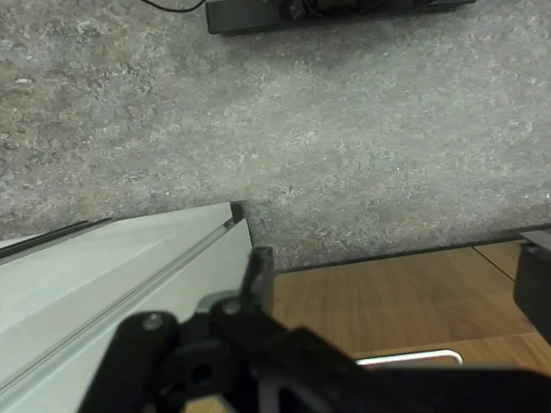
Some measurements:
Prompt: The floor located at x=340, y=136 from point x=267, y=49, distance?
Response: 28.1 cm.

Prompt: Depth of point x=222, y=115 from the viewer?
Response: 116.9 cm.

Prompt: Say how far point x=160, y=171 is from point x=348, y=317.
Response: 72.1 cm.

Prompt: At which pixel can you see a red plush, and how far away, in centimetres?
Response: I can't find the red plush in this picture.

